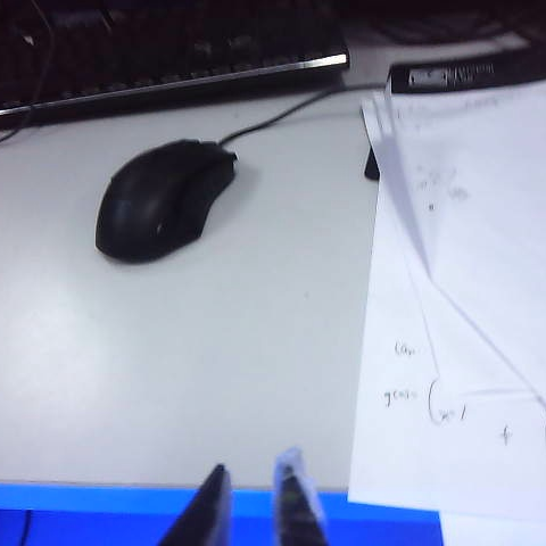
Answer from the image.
Input: if the hand moves 3.6 inches straight ahead, does it still fall short of the black mouse at pixel [164, 201]
Output: Yes.
Input: Give me the side offset to the black mouse at pixel [164, 201], measured from the fingertips. Use inches. A rough figure will do. Spell it out.
Output: Three inches left.
